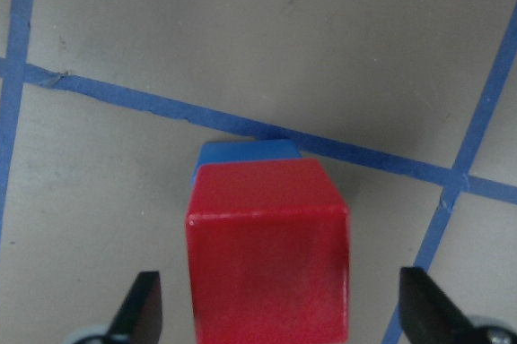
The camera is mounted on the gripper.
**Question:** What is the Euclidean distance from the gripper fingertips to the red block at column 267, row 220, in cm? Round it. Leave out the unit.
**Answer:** 5

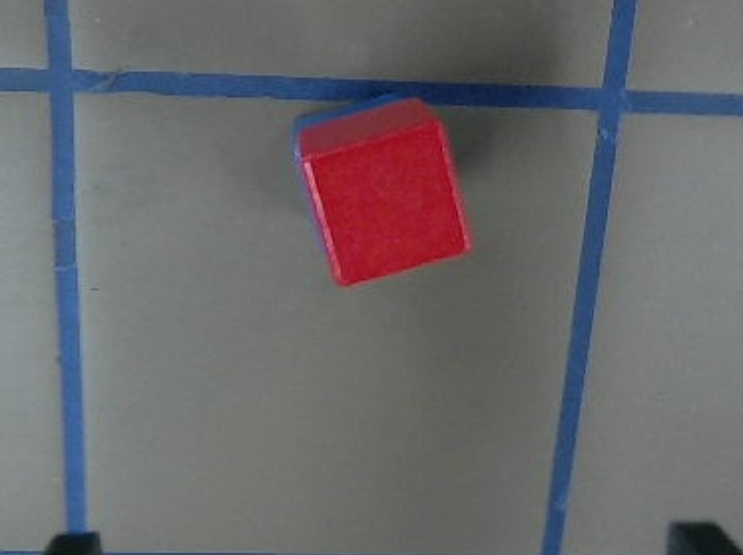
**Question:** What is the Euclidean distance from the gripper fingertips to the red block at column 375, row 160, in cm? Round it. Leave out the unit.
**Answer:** 17

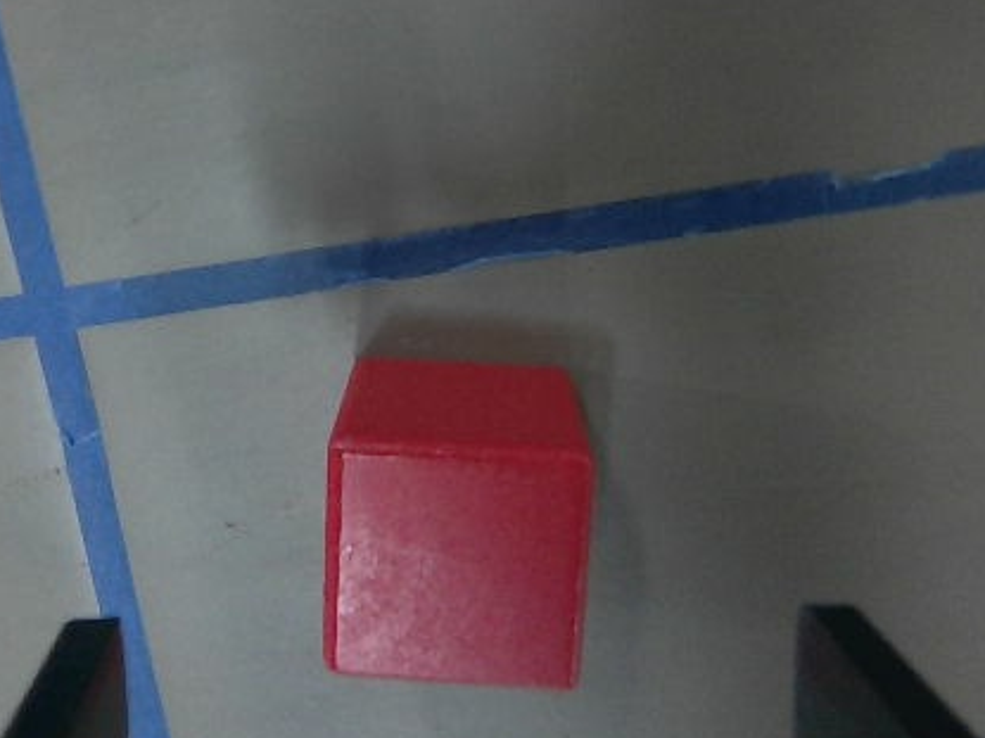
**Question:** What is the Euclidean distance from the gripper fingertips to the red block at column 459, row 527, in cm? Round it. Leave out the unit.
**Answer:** 4

